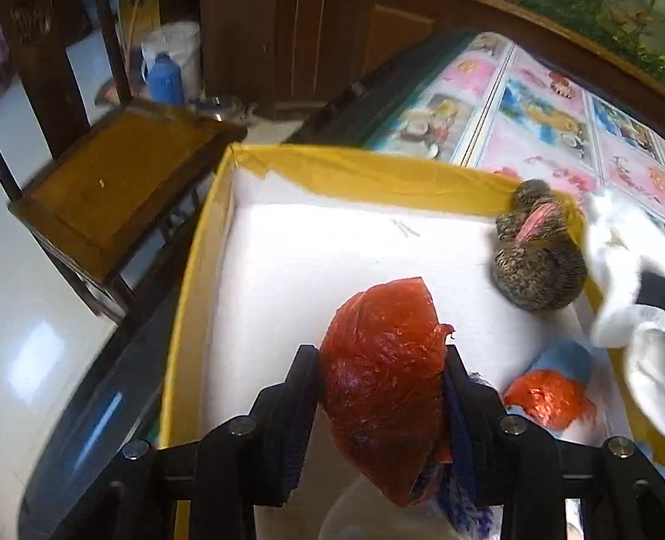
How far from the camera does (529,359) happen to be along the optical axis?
0.184m

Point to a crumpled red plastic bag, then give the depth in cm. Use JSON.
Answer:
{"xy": [385, 394], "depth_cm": 10.3}

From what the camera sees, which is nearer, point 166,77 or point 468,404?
point 468,404

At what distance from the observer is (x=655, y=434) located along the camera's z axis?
4.92 inches

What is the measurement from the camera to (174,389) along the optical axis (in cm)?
11.6

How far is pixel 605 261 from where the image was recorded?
11.1cm

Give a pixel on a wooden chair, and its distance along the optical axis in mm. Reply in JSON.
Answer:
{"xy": [123, 179], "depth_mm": 618}

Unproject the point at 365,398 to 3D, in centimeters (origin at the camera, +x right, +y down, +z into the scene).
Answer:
(0.9, 3.8, 10.5)

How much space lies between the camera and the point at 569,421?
5.53 inches

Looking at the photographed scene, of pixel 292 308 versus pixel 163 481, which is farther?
pixel 292 308

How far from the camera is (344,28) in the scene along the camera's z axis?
1.215 metres

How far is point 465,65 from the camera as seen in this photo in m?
0.390

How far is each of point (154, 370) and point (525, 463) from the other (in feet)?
0.556

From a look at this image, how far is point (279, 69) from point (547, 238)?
1.437 m

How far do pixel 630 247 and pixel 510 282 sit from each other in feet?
0.288

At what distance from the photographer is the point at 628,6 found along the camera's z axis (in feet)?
2.221

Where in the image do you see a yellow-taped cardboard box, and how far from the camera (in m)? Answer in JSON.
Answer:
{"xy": [356, 167], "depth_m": 0.205}

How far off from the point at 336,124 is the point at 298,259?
152 mm

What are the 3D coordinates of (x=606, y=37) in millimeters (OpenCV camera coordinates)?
(913, -804, 800)

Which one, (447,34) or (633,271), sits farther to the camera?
(447,34)
